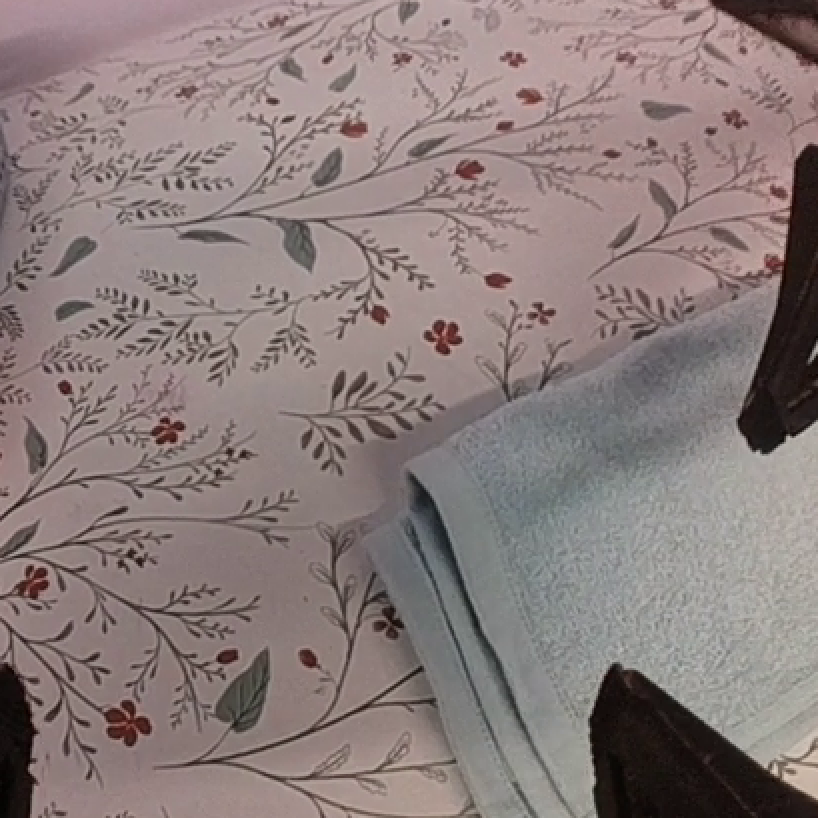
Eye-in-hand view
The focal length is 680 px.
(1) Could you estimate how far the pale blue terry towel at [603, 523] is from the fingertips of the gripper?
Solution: About 17.5 centimetres straight-line.
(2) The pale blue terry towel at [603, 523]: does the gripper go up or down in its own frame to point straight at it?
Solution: It's down.
